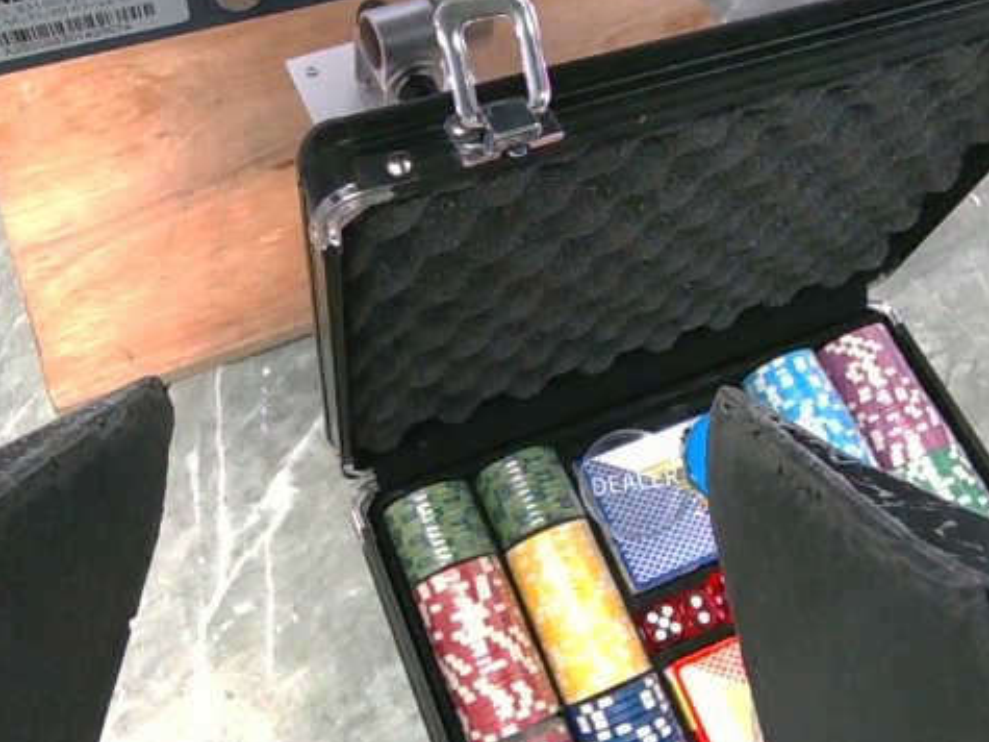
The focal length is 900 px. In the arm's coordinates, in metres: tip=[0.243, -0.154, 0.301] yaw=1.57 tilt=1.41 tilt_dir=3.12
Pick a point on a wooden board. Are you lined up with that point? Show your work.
Wooden board: pixel (142, 134)
Where the gripper would land if lowered straight down: (373, 656)
Offset right in the picture ≈ -0.147 m
Offset up in the picture ≈ 0.264 m
Picture right, in the arm's axes = (cos(yaw), sin(yaw)) = (cos(1.57), sin(1.57)) = (0.001, 1.000)
Picture up, in the arm's axes = (-sin(yaw), cos(yaw)) = (-1.000, 0.001)
Move = offset right * picture right + offset up * picture up = -0.147 * (0.001, 1.000) + 0.264 * (-1.000, 0.001) = (-0.264, -0.147) m
Goal = tip + move = (0.243, -0.154) + (-0.264, -0.147) = (-0.021, -0.301) m
Distance to move = sqrt((-0.264)^2 + (-0.147)^2) = 0.302 m
Lined up (within 0.02 m)? 0.302 >= 0.02, so no
